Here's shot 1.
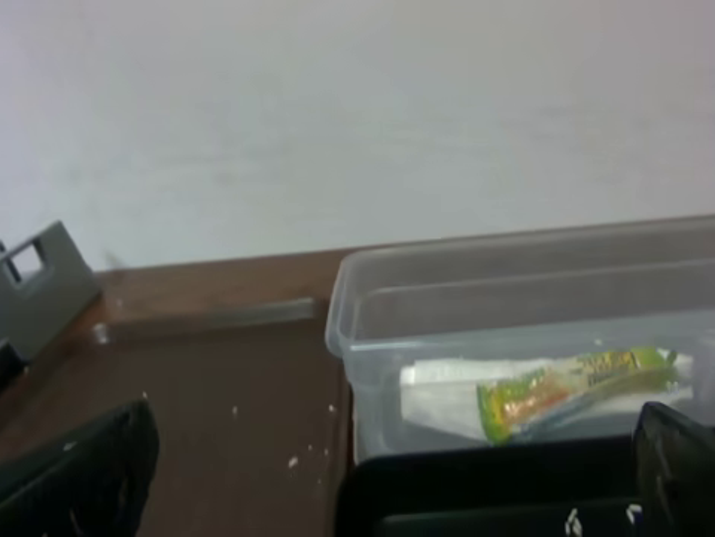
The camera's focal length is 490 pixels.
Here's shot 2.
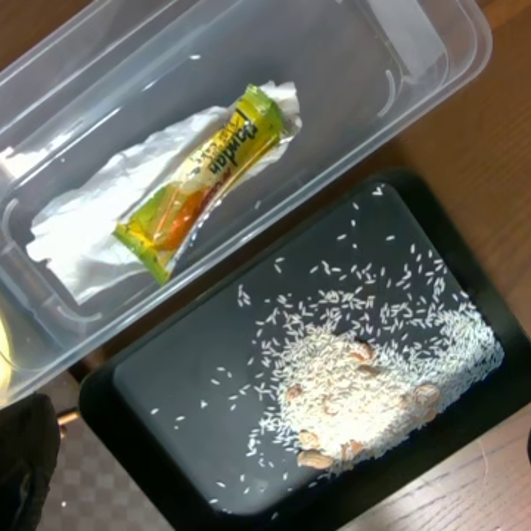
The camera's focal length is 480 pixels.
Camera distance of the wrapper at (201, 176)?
30.4 centimetres.
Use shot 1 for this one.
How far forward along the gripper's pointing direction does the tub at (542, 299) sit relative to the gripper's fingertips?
28.3 centimetres.
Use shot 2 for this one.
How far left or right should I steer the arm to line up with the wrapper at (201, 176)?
Left by 5.7 centimetres.
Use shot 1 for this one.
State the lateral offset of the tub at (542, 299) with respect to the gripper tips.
Right by 12.6 centimetres.
